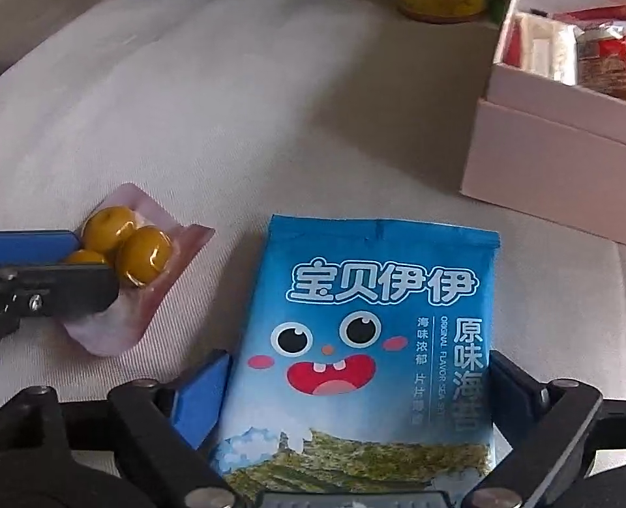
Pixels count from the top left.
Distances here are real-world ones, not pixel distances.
**What's the spatial distance between the spot at x=461, y=276 and the spot at x=8, y=259? Round it.**
approx. 0.18 metres

**I'm trying to tell which is farther from the camera, the spot at x=548, y=269 or the spot at x=461, y=276.**
the spot at x=548, y=269

**What's the distance to the spot at x=217, y=135 from the camera position? Round it.**
approx. 0.26 metres

**Could you estimate how far the spot at x=8, y=259 is from the camera? Round it.**
approx. 0.17 metres

